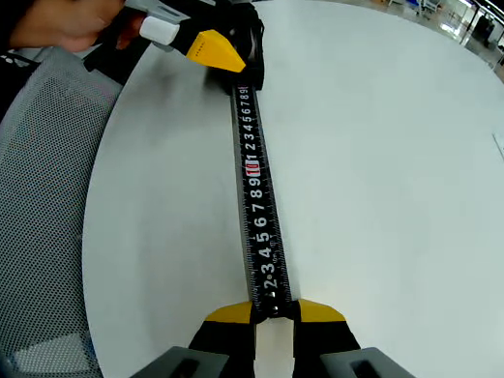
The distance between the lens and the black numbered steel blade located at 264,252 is 11.4 centimeters.
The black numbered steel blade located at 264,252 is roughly 2.1 centimeters across.
